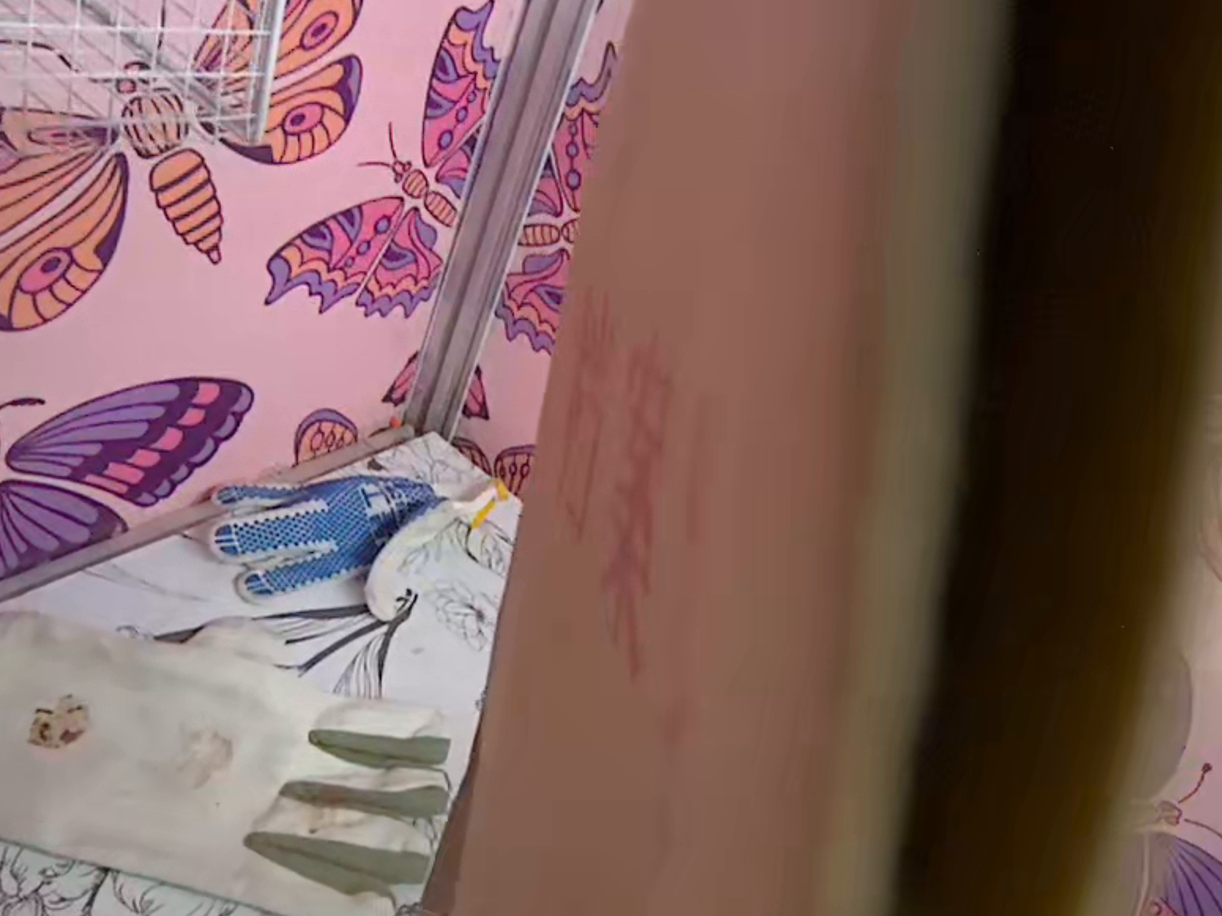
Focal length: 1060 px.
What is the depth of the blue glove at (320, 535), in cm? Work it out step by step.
Physical span ≈ 12.4 cm
Edges: (213, 546), (399, 528)
Span in pixels = √((399 - 213)² + (546 - 528)²) = 187 px
Depth = focal length × physical span / span in pixels = 1060 × 12.4 / 187 = 70.3 cm
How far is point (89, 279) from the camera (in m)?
0.563
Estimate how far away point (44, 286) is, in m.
0.543
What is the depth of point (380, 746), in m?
0.614
